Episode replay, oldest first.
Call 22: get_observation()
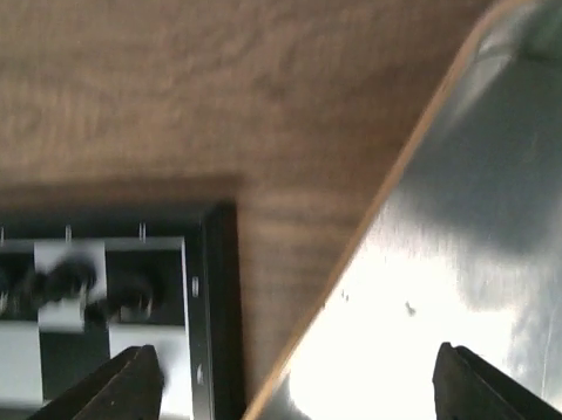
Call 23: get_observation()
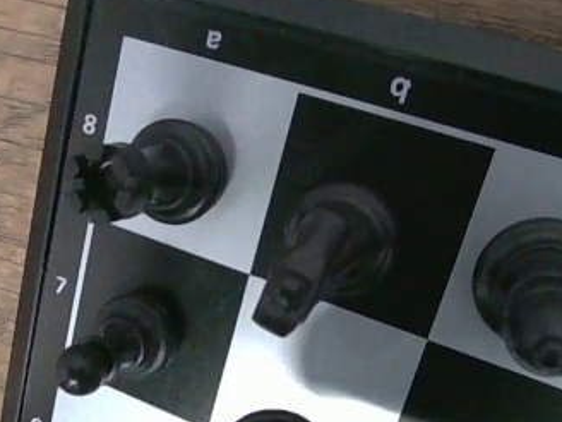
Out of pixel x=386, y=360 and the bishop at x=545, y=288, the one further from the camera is pixel x=386, y=360.
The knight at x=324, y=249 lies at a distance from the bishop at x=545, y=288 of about 2.6 centimetres.
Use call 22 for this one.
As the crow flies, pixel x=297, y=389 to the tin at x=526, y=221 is 10.1 centimetres.
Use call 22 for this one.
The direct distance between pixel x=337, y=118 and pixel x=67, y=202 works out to 11.9 centimetres.
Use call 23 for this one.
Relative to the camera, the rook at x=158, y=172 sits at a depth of 10.1 centimetres.
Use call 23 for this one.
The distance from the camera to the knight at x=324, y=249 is 8.4 centimetres.
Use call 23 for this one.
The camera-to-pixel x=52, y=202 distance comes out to 12.5 centimetres.
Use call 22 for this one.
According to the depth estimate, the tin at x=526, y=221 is 15.1 centimetres from the camera.
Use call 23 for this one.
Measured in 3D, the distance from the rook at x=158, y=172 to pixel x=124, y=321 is 3.1 centimetres.
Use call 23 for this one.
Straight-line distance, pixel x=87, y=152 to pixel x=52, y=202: 1.3 centimetres.
